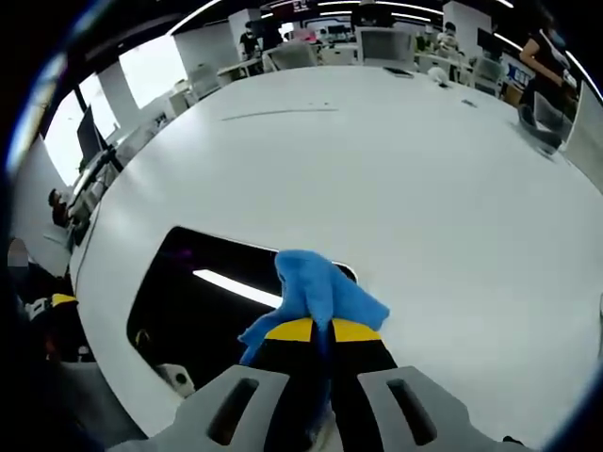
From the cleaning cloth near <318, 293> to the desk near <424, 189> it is 16 centimetres.
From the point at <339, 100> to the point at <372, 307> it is 41 centimetres.
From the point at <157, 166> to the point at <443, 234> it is 55 centimetres.
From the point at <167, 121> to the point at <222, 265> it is 518 centimetres.
